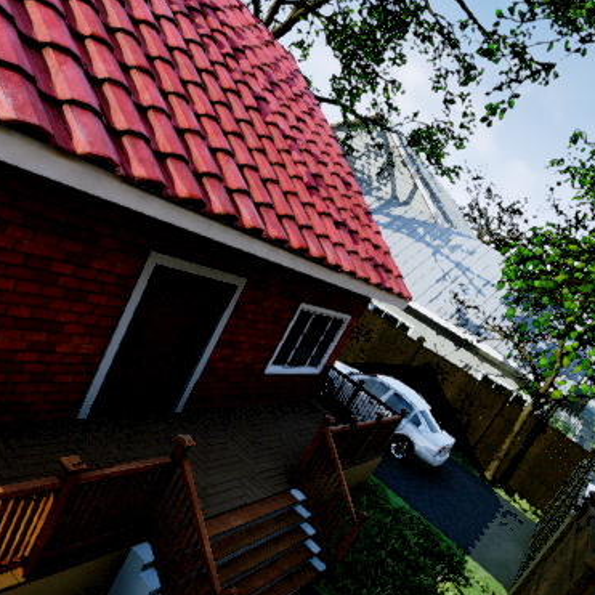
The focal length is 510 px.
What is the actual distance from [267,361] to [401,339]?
31.9ft

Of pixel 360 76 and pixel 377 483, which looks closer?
pixel 377 483

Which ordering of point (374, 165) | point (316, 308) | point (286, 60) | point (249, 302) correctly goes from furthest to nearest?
point (374, 165), point (286, 60), point (316, 308), point (249, 302)

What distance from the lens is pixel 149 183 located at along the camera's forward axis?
4.79 metres

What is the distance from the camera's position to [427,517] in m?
10.2

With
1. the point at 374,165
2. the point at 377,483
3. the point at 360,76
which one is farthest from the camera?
the point at 374,165

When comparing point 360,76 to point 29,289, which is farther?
point 360,76

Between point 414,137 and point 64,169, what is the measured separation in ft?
68.1

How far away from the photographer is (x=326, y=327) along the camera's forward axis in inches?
391

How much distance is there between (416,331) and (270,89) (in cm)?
1216

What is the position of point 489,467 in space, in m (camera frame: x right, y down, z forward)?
(5.94, 5.22, 14.83)

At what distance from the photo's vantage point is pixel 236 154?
21.8 ft

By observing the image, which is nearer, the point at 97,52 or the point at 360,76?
the point at 97,52

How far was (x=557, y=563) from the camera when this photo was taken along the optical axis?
7.34m

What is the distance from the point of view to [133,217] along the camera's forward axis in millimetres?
5514

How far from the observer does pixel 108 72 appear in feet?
16.3

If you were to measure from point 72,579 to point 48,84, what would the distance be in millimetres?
3961

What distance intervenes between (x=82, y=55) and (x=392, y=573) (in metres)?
7.75

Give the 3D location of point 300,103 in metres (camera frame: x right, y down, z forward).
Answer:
(0.11, -3.70, 10.87)

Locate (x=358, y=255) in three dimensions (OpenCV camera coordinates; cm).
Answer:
(107, -66, 898)

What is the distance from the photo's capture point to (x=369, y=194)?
78.9 feet

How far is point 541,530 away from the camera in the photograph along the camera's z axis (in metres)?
11.4

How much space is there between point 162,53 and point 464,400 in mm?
13569
